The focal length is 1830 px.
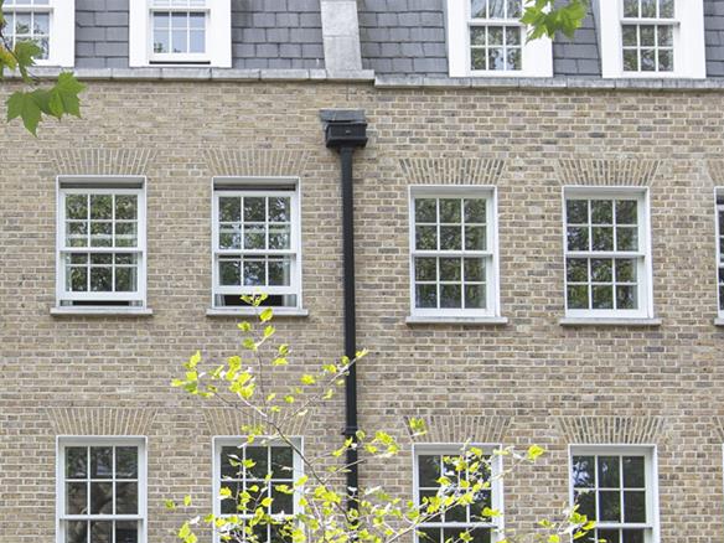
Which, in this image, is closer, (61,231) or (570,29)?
(570,29)

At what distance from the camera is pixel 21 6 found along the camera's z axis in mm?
22380

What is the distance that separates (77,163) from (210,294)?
222cm

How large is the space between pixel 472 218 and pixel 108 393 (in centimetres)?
488

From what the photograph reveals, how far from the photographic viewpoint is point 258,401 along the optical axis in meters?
21.2

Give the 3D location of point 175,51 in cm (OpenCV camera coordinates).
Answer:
(-228, -269, 2259)

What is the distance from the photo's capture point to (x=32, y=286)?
21.2 meters

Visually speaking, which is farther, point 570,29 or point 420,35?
point 420,35

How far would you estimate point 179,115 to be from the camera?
21.8m

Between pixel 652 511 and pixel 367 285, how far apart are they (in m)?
4.23

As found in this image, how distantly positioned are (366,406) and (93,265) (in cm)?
361

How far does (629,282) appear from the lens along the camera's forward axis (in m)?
22.5

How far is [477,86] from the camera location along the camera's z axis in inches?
884

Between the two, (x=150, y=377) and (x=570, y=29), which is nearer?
(x=570, y=29)

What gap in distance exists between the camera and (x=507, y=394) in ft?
71.2

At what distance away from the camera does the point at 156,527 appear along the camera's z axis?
2083 centimetres

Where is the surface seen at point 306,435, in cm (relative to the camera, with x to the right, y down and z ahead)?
(-63, 191, 2134)

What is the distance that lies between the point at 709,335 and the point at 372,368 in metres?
4.02

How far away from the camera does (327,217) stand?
21.9 m

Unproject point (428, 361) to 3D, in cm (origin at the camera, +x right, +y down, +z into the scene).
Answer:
(76, 105, 2161)

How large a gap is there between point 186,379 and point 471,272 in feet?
26.4
